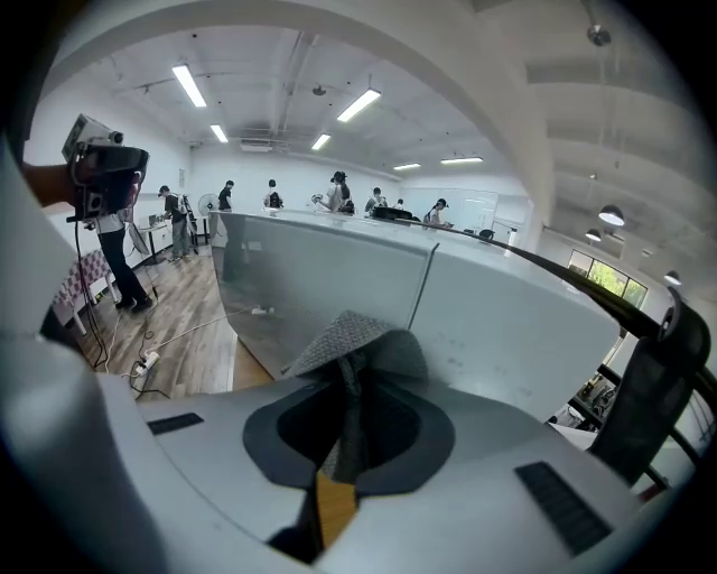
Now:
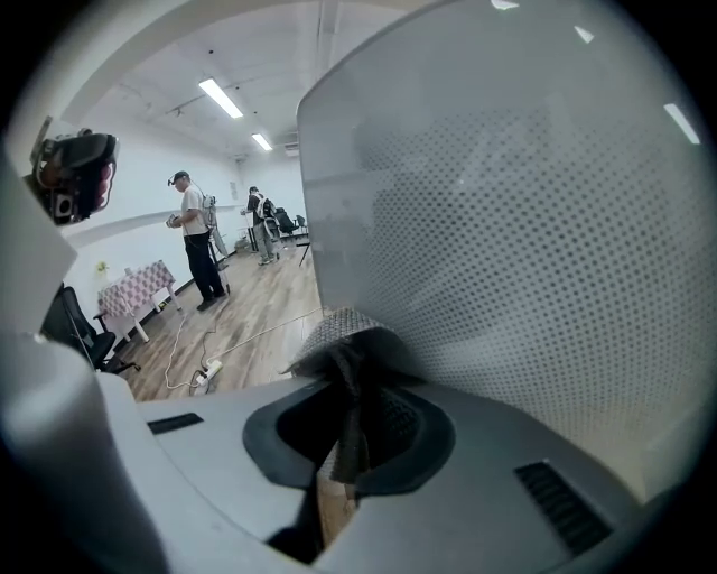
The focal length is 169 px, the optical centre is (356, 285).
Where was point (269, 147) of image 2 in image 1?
[225, 139]
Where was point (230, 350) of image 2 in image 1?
[166, 343]
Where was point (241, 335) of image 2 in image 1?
[176, 329]
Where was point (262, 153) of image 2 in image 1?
[217, 143]
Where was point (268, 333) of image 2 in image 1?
[202, 328]
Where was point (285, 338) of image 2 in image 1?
[217, 332]
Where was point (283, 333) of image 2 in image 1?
[217, 328]
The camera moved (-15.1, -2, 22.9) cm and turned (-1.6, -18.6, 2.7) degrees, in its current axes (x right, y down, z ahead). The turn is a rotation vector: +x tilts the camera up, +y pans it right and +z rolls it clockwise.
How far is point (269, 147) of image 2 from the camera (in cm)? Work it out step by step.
Match in image 1: (225, 139)
Lens distortion: too large to triangulate
Depth ~ 351.5 cm
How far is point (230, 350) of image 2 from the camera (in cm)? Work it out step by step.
Match in image 1: (166, 343)
Lens distortion: too large to triangulate
Depth ~ 122.9 cm
